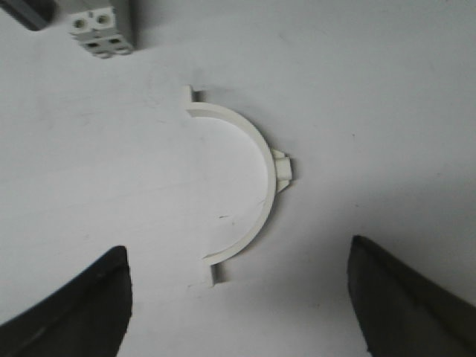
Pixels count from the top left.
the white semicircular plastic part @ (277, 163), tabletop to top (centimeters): 2
